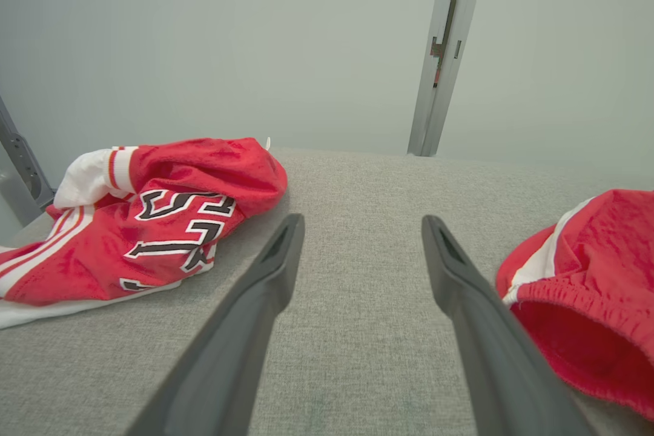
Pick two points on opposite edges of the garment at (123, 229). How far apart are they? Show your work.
True span ≈ 9.8 cm
Edges: (104, 150), (140, 295)
Apparent span = sqrt((140 - 104)^2 + (295 - 150)^2) = 149 px
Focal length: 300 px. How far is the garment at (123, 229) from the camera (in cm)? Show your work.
Depth = focal length * true span / apparent span = 300 * 9.8 / 149 = 19.7 cm
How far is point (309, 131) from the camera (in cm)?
70.6
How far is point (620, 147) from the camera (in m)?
0.748
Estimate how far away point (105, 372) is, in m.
0.159
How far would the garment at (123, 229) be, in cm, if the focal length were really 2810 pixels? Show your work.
Depth = focal length * true span / apparent span = 2810 * 9.8 / 149 = 184.8 cm
